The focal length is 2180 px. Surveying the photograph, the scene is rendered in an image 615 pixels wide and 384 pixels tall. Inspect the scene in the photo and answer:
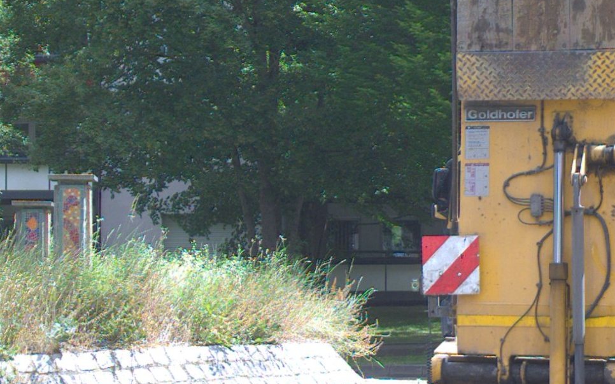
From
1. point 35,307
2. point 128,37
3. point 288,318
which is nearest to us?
point 35,307

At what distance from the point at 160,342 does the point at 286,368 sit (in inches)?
52.5

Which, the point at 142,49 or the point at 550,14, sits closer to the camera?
the point at 550,14

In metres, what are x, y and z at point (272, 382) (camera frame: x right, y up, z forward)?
(-0.27, -1.46, 16.75)

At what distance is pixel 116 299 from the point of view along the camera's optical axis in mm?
16030

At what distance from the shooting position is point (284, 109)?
35.7m

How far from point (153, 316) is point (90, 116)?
67.6ft

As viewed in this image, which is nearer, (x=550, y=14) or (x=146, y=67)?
(x=550, y=14)

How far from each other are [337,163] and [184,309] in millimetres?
20892

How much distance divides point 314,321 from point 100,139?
18.6 metres

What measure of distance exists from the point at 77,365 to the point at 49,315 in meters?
0.45

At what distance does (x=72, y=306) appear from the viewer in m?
15.8

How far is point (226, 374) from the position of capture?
16356mm

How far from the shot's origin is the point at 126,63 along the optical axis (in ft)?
117

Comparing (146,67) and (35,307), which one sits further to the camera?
(146,67)

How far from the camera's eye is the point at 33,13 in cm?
4019

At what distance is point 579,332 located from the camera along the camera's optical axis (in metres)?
10.3

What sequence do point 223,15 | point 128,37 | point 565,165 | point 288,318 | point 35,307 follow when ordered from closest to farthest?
point 565,165
point 35,307
point 288,318
point 223,15
point 128,37

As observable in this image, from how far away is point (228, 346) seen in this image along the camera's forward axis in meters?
16.7

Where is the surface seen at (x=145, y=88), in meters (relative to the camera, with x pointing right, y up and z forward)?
(-2.74, 1.74, 36.91)

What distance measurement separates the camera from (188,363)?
53.0 ft

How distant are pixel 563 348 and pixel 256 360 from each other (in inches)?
272

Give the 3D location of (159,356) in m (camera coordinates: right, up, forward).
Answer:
(-1.09, -1.21, 15.97)
